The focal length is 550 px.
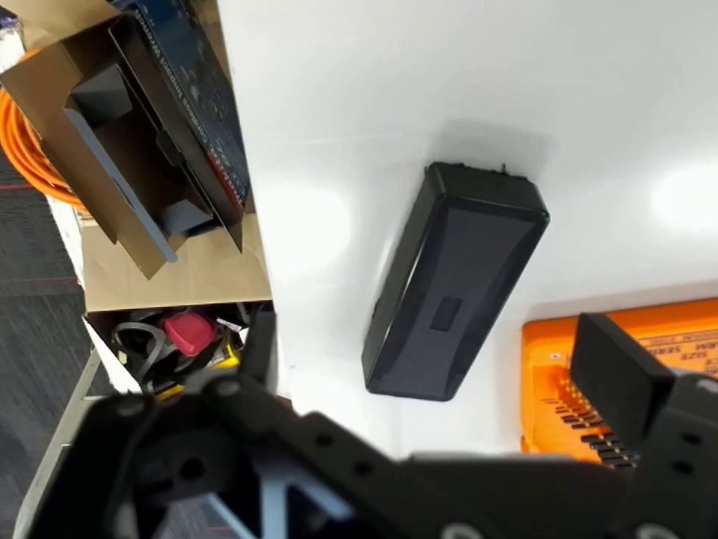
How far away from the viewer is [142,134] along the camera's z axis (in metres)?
0.74

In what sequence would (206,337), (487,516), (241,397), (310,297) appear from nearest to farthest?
(487,516), (241,397), (310,297), (206,337)

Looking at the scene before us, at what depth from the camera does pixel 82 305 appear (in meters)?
1.62

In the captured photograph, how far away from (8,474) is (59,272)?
45.83 inches

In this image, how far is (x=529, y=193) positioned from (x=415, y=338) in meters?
0.08

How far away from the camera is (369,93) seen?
214mm

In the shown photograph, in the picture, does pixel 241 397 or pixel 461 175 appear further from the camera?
pixel 461 175

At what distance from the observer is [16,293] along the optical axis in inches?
61.87

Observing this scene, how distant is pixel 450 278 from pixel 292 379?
12.3 centimetres

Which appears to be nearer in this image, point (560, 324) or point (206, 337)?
point (560, 324)

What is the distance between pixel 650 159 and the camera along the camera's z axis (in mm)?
237

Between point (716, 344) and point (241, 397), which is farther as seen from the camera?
point (716, 344)

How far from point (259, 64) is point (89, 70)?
2.080 feet

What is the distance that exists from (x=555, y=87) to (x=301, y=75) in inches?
3.83

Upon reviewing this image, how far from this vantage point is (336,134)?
0.730 ft

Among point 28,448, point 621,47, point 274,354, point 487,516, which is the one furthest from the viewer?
point 28,448

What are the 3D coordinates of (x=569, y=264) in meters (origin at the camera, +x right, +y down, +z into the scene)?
(0.100, -0.002, 0.270)

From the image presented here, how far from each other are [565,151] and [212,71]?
0.89 meters

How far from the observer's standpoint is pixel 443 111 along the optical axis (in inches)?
8.65

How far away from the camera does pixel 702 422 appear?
0.330ft

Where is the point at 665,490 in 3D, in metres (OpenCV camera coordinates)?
(0.043, 0.031, 0.081)

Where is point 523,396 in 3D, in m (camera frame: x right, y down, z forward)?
(0.094, 0.073, 0.325)

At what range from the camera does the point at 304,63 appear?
8.07 inches
